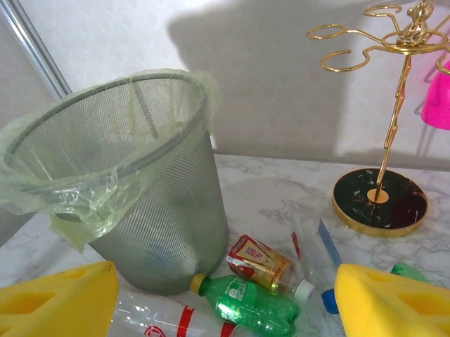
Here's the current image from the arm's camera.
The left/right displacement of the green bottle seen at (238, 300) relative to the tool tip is 1.5 cm right.
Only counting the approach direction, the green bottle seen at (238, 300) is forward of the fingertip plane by 19.6 cm.
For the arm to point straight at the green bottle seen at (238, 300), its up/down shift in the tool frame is 24.2 cm down.
